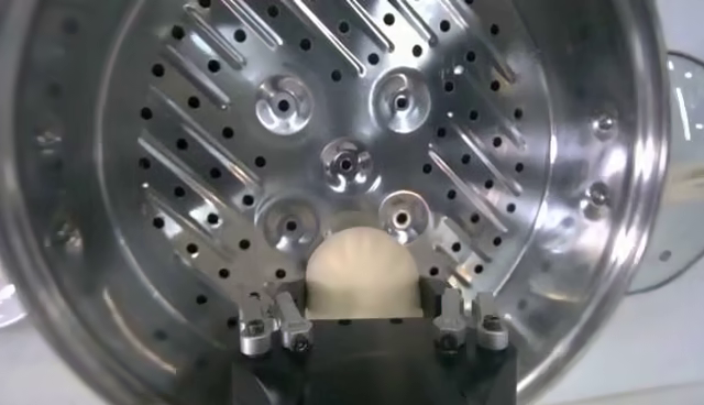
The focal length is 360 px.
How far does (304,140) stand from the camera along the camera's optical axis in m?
0.220

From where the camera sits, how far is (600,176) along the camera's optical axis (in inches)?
8.19

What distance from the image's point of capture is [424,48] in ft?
0.723

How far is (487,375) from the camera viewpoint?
0.133 m

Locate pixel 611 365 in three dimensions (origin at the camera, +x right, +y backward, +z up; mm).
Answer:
(350, -489, -214)

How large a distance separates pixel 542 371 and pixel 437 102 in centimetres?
16.5

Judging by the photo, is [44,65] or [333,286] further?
[333,286]

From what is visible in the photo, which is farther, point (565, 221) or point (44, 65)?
point (565, 221)

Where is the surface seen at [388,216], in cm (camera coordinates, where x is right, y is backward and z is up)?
(2.2, -23.7, -0.5)

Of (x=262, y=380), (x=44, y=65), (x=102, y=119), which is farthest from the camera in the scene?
(x=102, y=119)

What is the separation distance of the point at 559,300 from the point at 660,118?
0.109m

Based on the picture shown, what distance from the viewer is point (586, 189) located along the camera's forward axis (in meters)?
0.216

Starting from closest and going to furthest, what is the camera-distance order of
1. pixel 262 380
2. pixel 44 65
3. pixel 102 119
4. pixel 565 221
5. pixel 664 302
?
pixel 262 380 < pixel 44 65 < pixel 102 119 < pixel 565 221 < pixel 664 302

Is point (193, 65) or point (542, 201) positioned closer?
point (193, 65)

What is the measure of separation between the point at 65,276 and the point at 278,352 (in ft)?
0.347

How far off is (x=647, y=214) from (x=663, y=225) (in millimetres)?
359

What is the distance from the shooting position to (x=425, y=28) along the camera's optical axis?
218 mm

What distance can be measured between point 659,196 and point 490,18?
5.40 inches

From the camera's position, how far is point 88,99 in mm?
186

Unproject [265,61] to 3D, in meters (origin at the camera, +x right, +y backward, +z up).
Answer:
(-0.051, -0.207, 0.085)

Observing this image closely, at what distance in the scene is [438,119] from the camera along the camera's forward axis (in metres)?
0.230

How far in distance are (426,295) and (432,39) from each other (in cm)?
15.7

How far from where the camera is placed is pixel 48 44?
15.3 centimetres
